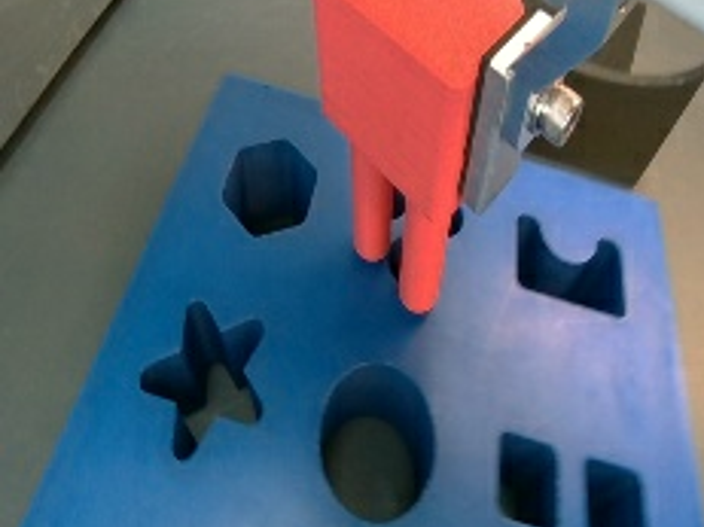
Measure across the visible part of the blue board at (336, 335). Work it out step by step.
Actual size ≈ 23.2 cm
Endpoints: (108, 335), (675, 335)
Size in the image = 675 − 108 = 567 px
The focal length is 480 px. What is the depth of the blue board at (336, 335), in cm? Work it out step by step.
Distance from the camera = focal length × actual size / size in the image = 480 × 23.2 / 567 = 19.6 cm
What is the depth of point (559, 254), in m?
0.218
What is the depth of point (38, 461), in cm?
20.2
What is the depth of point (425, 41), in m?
0.116
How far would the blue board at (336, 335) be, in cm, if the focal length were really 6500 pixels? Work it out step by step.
Distance from the camera = focal length × actual size / size in the image = 6500 × 23.2 / 567 = 266.0 cm
